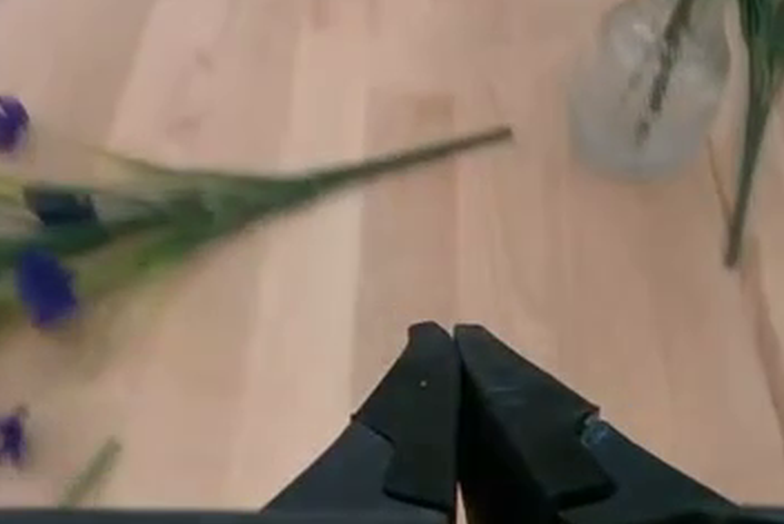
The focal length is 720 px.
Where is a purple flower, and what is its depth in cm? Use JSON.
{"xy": [38, 273], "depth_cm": 30.6}
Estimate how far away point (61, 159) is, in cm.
38.0
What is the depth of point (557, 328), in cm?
33.3
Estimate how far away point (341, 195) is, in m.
0.372
